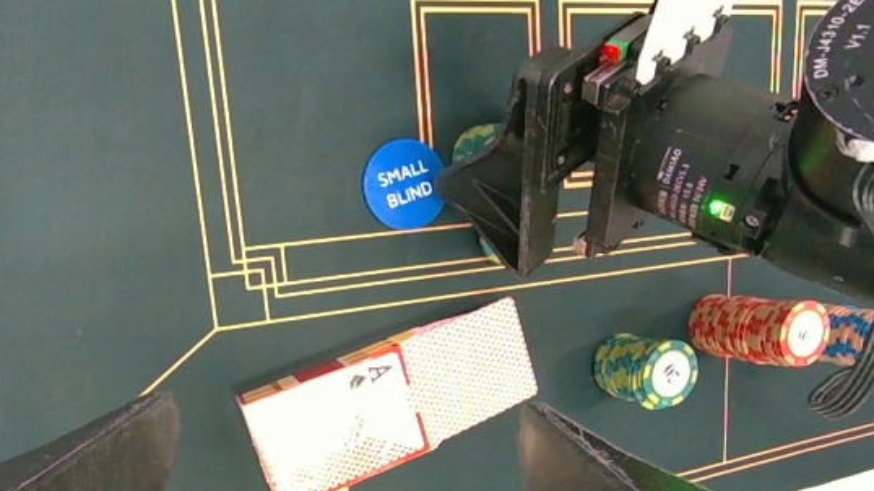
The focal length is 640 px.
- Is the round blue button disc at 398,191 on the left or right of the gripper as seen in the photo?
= right
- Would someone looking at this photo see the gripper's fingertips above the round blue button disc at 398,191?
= no
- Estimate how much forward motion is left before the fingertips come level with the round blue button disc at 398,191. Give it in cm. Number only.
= 20.3
